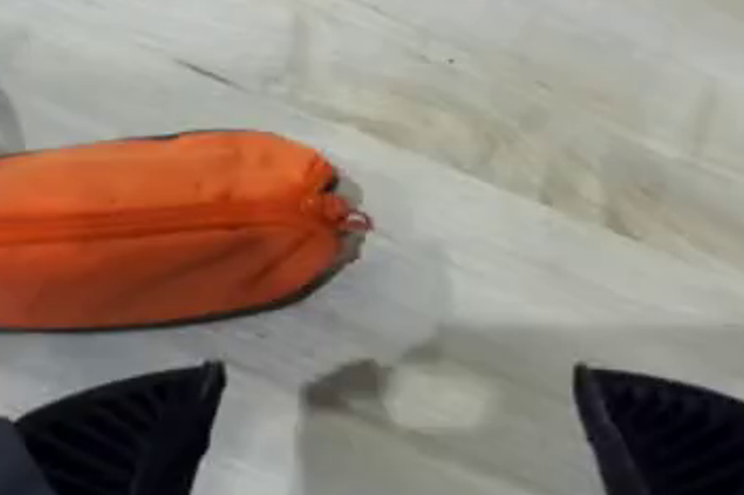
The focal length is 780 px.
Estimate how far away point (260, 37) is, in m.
0.402
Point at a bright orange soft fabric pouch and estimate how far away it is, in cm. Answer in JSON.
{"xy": [186, 228], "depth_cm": 32.1}
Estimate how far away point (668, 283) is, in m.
0.390
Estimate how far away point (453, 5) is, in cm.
40.0
